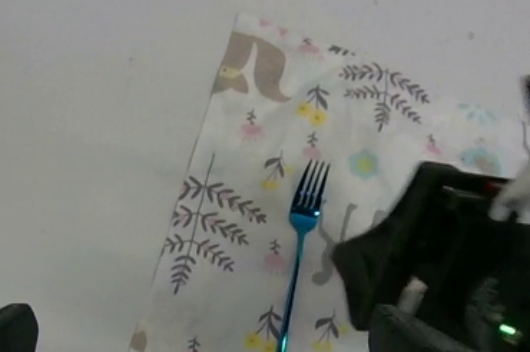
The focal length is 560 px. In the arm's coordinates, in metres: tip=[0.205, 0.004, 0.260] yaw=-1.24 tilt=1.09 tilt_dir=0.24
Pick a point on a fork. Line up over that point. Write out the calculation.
Fork: at (308, 196)
Where the gripper would land: (151, 346)
Offset right in the picture ≈ 0.124 m
Offset up in the picture ≈ 0.121 m
Picture right, in the arm's axes = (cos(yaw), sin(yaw)) = (cos(-1.24), sin(-1.24)) = (0.325, -0.946)
Picture up, in the arm's axes = (-sin(yaw), cos(yaw)) = (0.946, 0.325)
Move = offset right × picture right + offset up × picture up = 0.124 × (0.325, -0.946) + 0.121 × (0.946, 0.325) = (0.155, -0.078) m
Goal = tip + move = (0.205, 0.004) + (0.155, -0.078) = (0.360, -0.074) m
Distance to move = √(0.155² + (-0.078)²) = 0.174 m
Lined up to begin with (within 0.02 m)? 0.174 ≥ 0.02, so no
